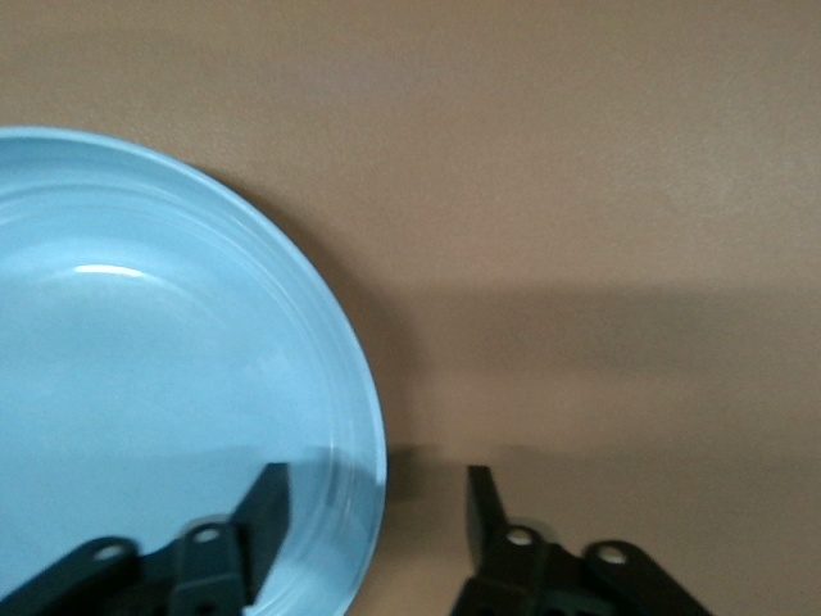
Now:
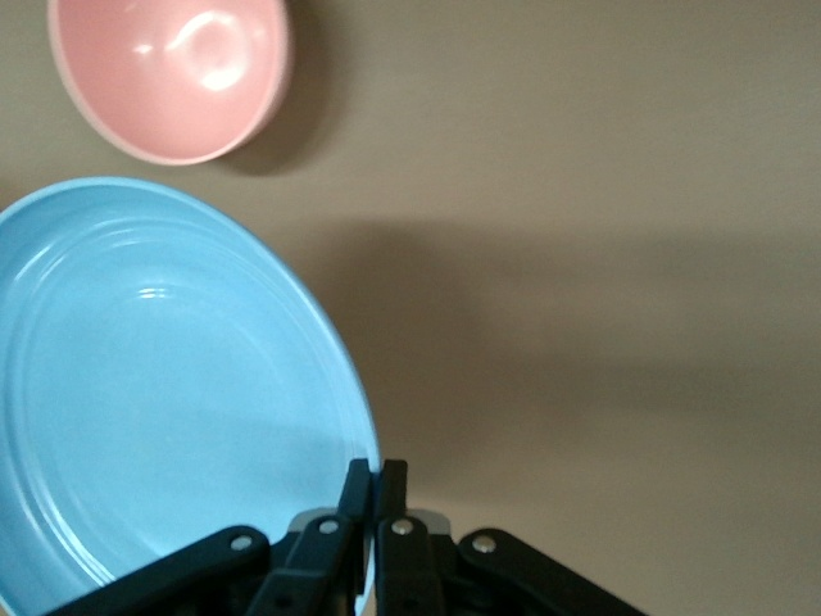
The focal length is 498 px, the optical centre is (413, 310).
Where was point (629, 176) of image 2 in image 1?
[255, 111]
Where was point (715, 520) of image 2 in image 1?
out of view
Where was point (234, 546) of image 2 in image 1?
on the gripper
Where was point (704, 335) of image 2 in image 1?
[432, 412]
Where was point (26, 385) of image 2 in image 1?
out of view
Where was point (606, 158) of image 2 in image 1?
[209, 76]
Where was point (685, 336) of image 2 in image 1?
[397, 416]
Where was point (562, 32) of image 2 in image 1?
out of view
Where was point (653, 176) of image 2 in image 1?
[300, 111]
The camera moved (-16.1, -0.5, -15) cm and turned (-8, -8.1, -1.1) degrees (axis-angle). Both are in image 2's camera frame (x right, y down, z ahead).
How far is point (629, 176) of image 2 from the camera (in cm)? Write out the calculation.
Same point in image 1: (255, 111)
Lens distortion: small
Corrected for the turn = (255, 111) rotated by (8, 8.1, 1.1) degrees = (326, 31)
Disparity in x = 326 − 629 = -303 px
Pixels from centre = 326 − 413 = -87 px
Depth = (focal length × move right − pixels from centre × move ahead) / disparity = (498 × (-16.1) − (-87) × (-15)) / (-303) = (-8017.8 − 1305) / (-303) = -9322.8 / (-303) = 30.8 cm
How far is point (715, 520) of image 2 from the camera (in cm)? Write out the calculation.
Same point in image 1: out of view, so can't triangulate
Depth ≈ 35.8 cm
